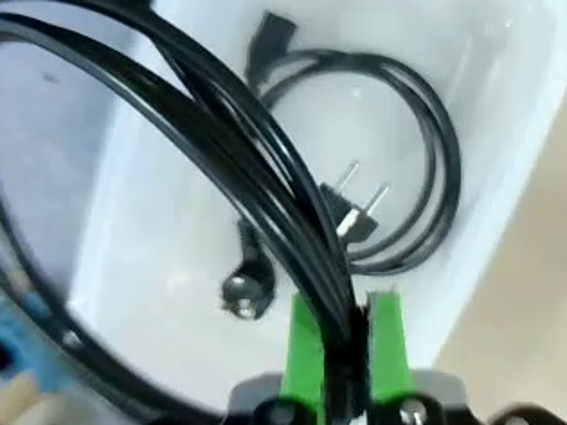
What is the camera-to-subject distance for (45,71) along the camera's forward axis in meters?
1.482

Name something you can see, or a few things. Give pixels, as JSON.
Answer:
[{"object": "looped black cable", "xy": [47, 85]}]

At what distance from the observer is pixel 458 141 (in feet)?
1.278

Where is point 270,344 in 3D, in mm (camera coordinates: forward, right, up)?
(486, -10, -99)

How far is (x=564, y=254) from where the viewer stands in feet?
1.383

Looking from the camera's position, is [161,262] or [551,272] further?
[161,262]

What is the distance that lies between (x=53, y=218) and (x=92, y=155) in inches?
8.81

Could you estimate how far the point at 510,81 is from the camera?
0.377 metres

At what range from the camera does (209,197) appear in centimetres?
46.2

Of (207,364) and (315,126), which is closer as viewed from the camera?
(315,126)

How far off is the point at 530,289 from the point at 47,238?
4.723 feet

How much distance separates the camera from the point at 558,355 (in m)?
0.444

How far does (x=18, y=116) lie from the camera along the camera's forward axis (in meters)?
1.544

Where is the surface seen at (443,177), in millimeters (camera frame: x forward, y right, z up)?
(412, 103, 22)

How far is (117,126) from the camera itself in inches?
14.01

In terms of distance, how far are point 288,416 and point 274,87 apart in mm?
323

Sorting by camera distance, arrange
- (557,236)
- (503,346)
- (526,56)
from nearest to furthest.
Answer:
1. (526,56)
2. (557,236)
3. (503,346)

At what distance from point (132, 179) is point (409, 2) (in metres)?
0.203
